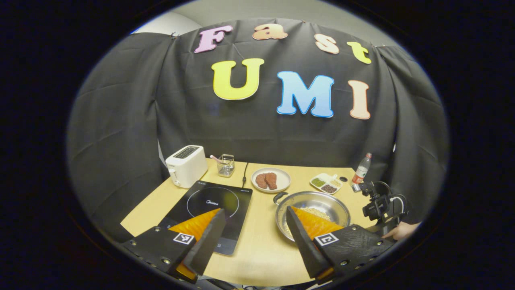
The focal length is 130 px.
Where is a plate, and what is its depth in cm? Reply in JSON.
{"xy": [283, 176], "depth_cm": 71.2}
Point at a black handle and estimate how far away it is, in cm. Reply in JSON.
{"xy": [279, 195], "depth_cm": 47.5}
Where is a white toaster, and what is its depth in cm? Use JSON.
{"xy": [186, 163], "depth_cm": 54.6}
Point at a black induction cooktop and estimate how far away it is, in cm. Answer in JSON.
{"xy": [208, 195], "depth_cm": 49.3}
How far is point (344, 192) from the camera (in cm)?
54.8
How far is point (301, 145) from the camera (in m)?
0.82
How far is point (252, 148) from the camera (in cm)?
87.7
